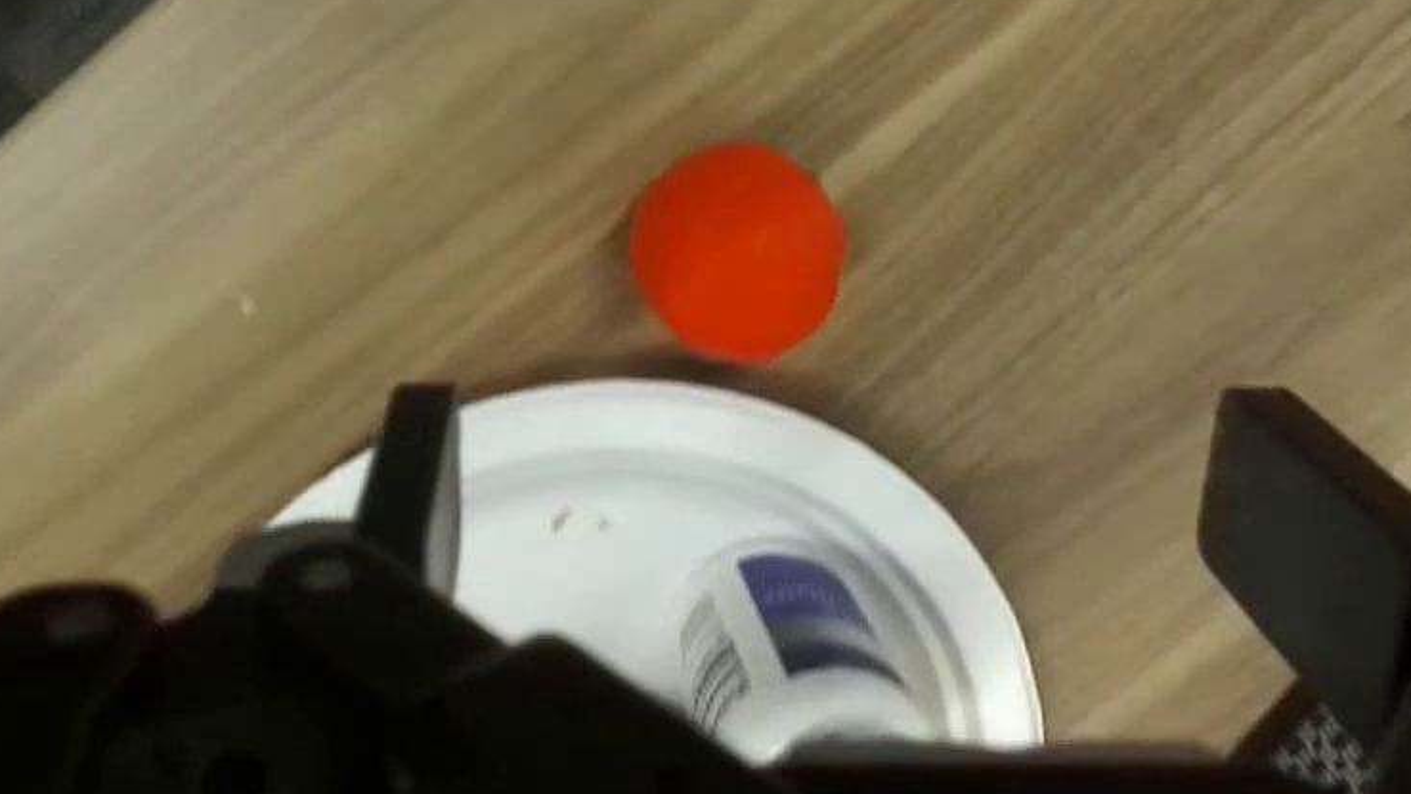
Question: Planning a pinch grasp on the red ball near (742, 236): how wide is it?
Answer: Approx. 42mm.

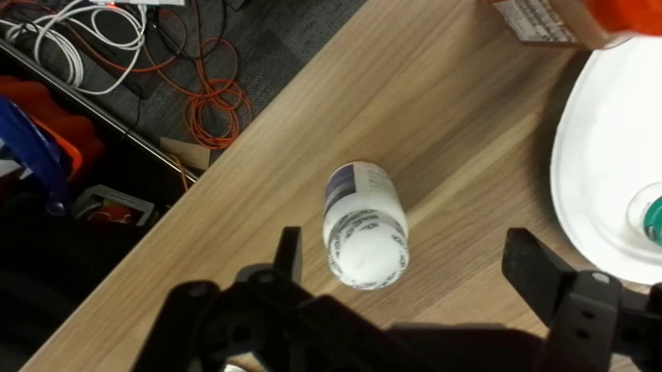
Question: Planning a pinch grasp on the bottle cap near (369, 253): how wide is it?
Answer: Approx. 38mm.

